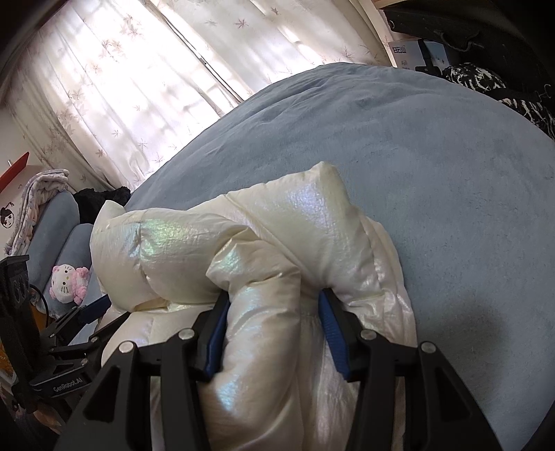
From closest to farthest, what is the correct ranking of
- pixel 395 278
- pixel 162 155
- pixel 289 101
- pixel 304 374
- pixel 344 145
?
pixel 304 374 < pixel 395 278 < pixel 344 145 < pixel 289 101 < pixel 162 155

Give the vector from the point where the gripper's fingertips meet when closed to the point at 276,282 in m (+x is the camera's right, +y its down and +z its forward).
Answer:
(-0.002, -0.018, -0.037)

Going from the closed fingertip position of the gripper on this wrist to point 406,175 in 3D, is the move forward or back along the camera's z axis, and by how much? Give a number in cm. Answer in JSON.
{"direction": "forward", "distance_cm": 3.0}

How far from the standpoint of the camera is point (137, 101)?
0.807m

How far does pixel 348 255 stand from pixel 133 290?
0.486ft

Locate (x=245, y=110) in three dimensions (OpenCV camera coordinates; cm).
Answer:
(-11.9, -47.4, 67.9)

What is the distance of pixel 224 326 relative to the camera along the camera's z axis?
0.277 feet

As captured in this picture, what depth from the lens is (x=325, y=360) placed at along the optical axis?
83 millimetres

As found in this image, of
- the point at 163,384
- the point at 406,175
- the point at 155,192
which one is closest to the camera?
the point at 163,384

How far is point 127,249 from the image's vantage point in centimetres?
12.2

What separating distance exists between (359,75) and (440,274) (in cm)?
53.4

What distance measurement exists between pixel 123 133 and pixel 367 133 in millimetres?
1344

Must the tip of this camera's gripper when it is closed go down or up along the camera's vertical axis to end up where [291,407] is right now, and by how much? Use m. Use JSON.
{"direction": "down", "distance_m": 0.028}

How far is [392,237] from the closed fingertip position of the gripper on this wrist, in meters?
0.089

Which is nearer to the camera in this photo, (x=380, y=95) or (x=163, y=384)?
(x=163, y=384)

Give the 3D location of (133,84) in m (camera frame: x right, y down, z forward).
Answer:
(-0.793, -0.850, 0.723)

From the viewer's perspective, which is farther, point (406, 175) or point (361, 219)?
point (406, 175)

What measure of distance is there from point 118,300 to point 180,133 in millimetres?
1166

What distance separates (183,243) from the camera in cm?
10.6

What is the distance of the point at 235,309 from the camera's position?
87mm

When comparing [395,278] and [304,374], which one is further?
[395,278]

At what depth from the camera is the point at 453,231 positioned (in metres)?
0.108

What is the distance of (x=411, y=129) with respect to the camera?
0.188 metres

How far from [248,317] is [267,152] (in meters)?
0.310

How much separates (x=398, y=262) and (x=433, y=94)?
31.0cm

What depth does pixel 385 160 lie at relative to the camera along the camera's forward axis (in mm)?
183

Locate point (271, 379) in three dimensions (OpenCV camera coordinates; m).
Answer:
(-0.002, 0.050, 0.064)
